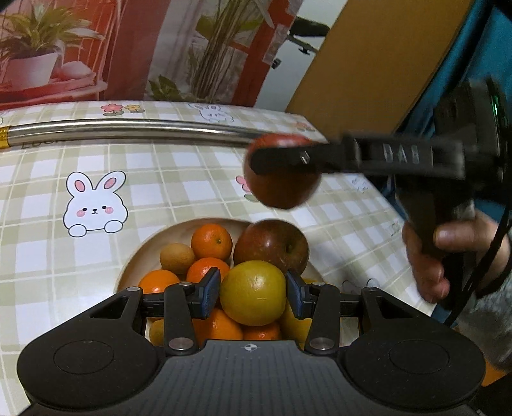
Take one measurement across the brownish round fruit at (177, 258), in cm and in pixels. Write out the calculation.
Physical span ~ 2.8 cm
Edge pixels: (160, 250), (191, 265)
Span in pixels = sqrt((191 - 160)**2 + (265 - 250)**2) = 34 px
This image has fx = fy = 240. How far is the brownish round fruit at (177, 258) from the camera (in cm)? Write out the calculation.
Distance = focal length * physical span / span in pixels = 240 * 2.8 / 34 = 19.8 cm
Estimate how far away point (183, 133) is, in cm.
33.1
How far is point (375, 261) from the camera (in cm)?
32.7
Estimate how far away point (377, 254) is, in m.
0.341
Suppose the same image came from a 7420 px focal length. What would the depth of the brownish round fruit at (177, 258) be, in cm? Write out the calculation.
Distance = focal length * physical span / span in pixels = 7420 * 2.8 / 34 = 611.1 cm
